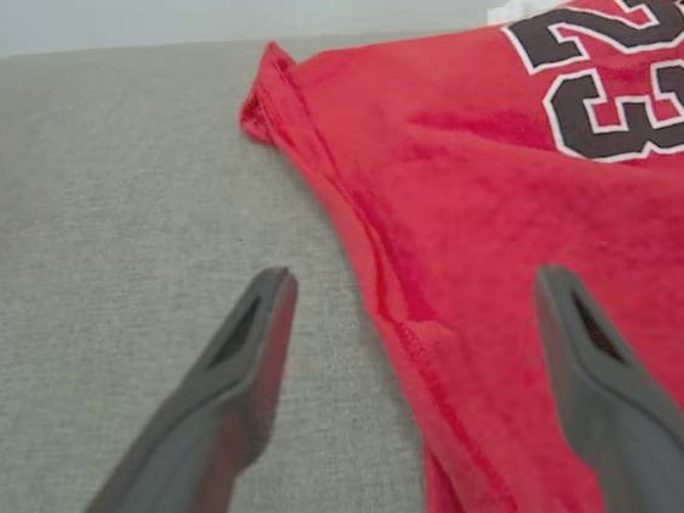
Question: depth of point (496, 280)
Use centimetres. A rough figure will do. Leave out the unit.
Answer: 20

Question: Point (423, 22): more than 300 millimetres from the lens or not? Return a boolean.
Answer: true

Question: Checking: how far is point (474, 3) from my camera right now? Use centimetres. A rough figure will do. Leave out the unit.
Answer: 66

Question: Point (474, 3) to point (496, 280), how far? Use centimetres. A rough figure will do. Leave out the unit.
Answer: 56

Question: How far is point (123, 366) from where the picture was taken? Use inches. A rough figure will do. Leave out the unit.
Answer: 8

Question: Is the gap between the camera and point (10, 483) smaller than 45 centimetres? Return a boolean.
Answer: true

